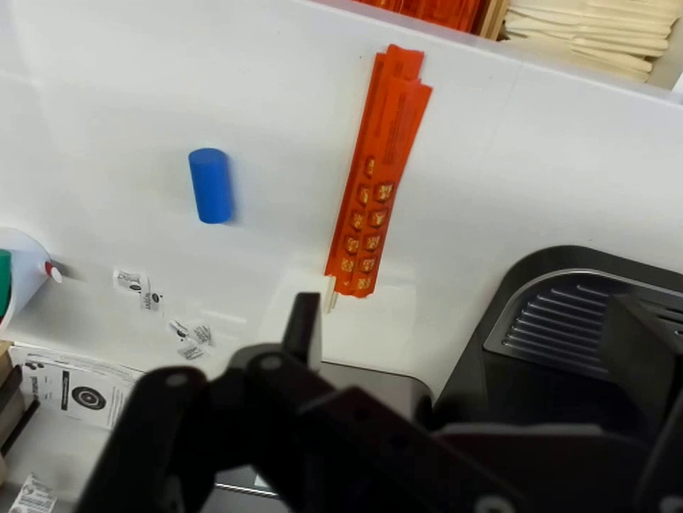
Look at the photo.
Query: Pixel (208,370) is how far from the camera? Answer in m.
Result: Depth: 0.650 m.
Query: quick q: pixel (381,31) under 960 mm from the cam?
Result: yes
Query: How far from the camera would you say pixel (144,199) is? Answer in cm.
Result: Around 50.8 cm.
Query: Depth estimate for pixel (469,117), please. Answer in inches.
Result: Roughly 16.3 in.
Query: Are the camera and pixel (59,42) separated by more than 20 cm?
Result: yes
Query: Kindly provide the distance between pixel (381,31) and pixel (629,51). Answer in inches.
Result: About 9.7 in apart.
